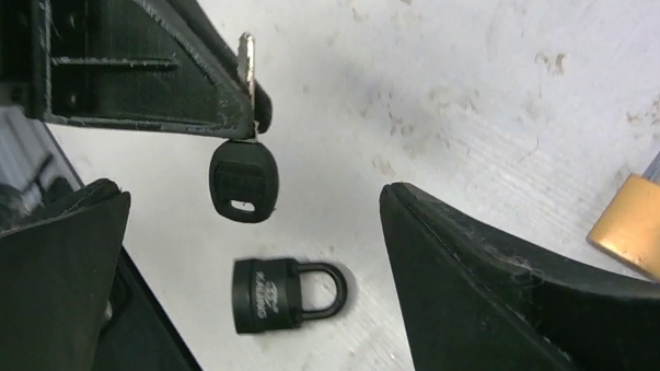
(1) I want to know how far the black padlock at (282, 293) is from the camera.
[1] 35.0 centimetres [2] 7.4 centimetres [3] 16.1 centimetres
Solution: 1
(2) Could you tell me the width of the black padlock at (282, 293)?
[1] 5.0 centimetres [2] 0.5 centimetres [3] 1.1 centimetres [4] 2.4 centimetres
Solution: 1
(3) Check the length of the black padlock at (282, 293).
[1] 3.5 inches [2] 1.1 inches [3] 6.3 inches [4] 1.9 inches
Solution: 1
